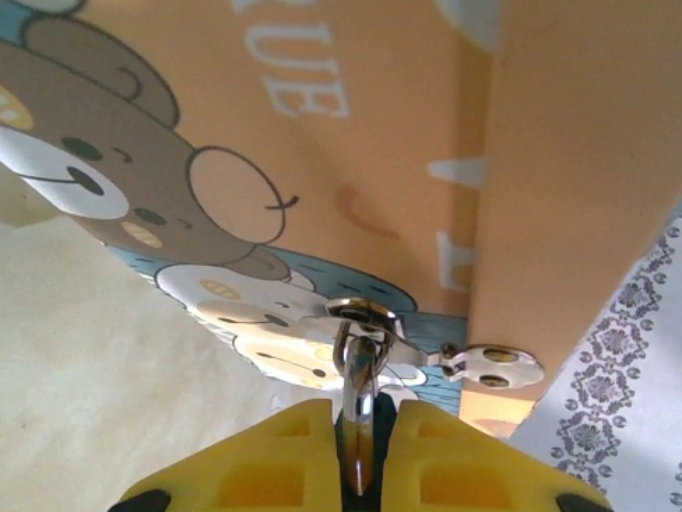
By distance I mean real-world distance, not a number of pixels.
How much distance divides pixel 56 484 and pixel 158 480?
76mm

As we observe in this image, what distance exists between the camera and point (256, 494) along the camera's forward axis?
74mm

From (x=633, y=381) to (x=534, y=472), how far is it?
677 millimetres

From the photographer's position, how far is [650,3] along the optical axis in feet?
0.095

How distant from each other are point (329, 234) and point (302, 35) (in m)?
0.028

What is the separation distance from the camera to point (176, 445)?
17.3cm

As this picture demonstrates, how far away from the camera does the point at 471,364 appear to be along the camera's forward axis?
86 mm

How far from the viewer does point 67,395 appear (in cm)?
12.1

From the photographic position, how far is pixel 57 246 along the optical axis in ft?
0.349

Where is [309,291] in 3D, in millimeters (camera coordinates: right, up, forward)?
(-4, -5, 80)

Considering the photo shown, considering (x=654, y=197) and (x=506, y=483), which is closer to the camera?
(x=654, y=197)

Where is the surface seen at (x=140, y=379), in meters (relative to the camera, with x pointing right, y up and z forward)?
(-0.052, -0.032, 0.144)

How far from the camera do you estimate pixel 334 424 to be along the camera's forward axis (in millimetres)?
83

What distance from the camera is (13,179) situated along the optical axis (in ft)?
0.306

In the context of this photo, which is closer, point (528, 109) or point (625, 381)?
point (528, 109)

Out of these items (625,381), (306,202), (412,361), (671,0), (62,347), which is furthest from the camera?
(625,381)

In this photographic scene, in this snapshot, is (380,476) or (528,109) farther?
(380,476)

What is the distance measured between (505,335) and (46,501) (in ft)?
0.367

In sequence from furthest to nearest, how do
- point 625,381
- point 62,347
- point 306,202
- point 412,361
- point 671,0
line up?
1. point 625,381
2. point 62,347
3. point 412,361
4. point 306,202
5. point 671,0

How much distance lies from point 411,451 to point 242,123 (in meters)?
0.050

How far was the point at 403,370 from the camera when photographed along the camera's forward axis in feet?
0.324

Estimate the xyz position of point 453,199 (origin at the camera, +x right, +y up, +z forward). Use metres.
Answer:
(0.010, 0.005, 0.049)
